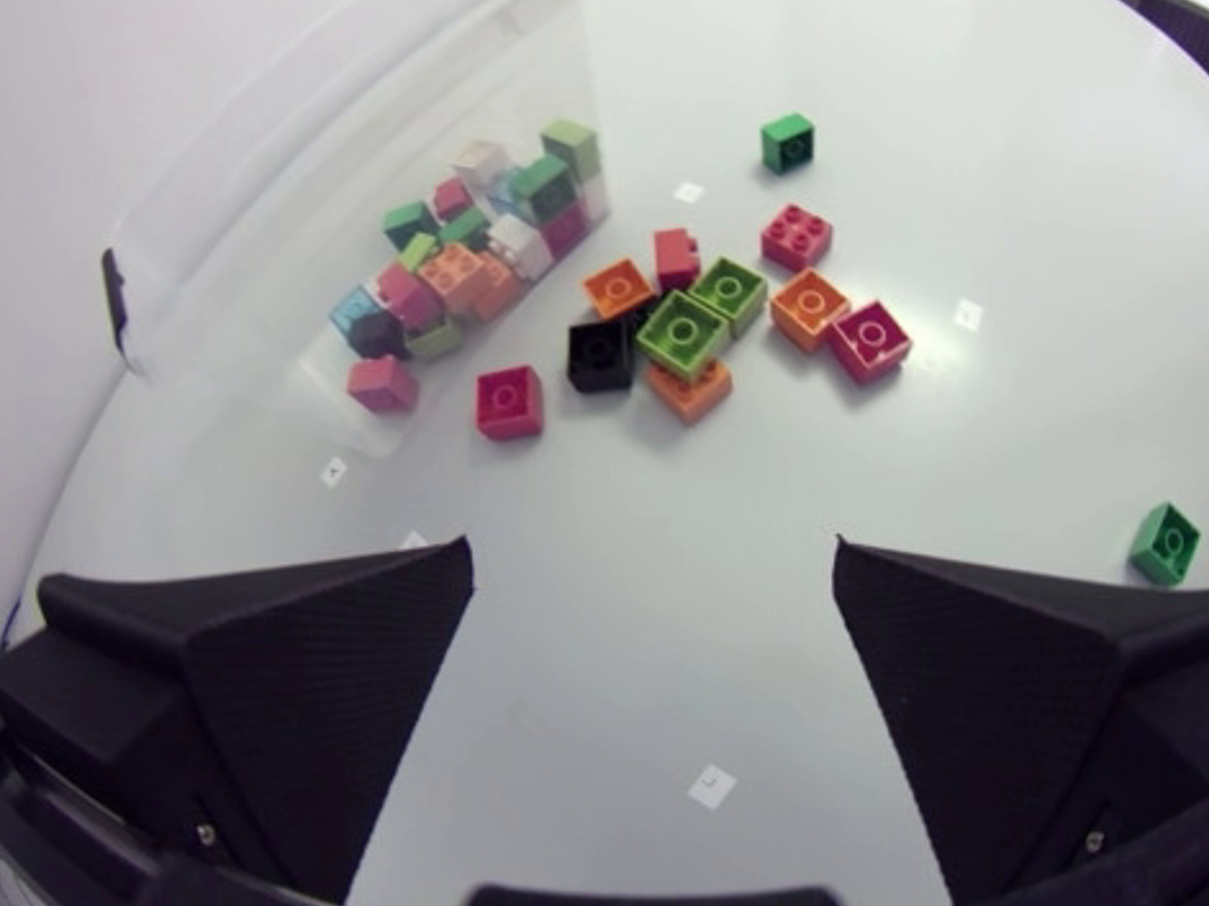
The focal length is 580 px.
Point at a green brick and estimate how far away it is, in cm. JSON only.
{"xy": [684, 332], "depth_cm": 28.5}
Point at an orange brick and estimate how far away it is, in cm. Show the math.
Location: (689, 399)
Edge pixels: (662, 395), (731, 390)
Apparent span = √((731 - 662)² + (395 - 390)²) = 69 px
Physical span ≈ 3.6 cm
Distance = focal length × physical span / apparent span = 580 × 3.6 / 69 = 30.3 cm
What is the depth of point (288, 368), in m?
0.230
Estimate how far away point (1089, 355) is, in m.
0.273
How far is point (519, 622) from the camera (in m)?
0.271
